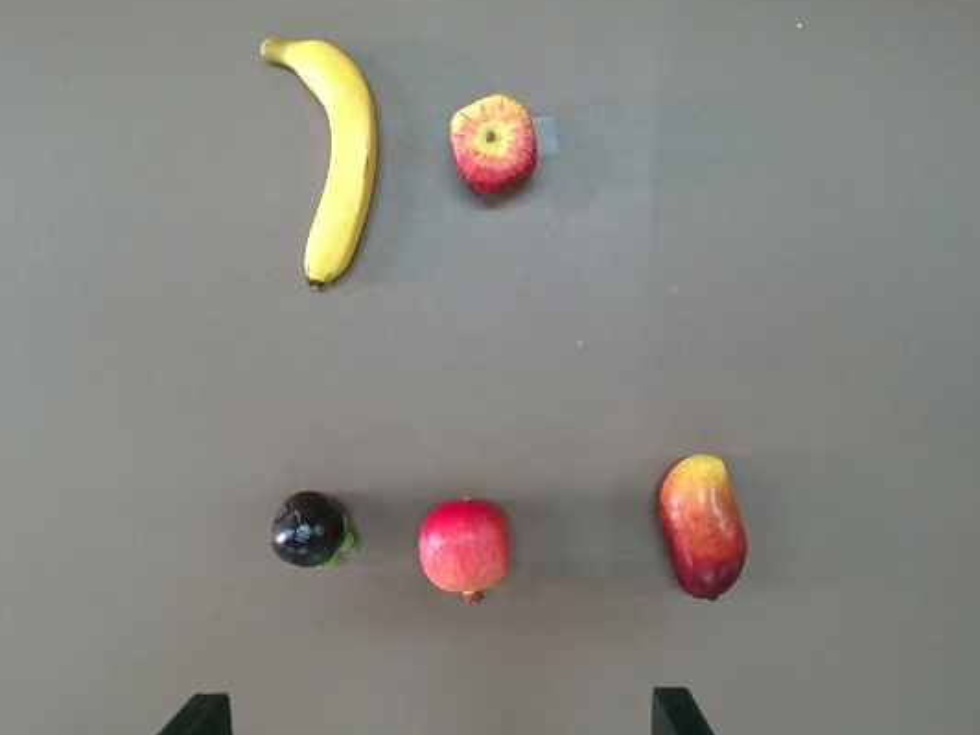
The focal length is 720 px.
Moving the apple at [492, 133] toward the banana: is that a move to the left or to the right in this view? Answer: left
Estimate the width of the apple: is it below 10 cm? Reply YES or NO. Answer: YES
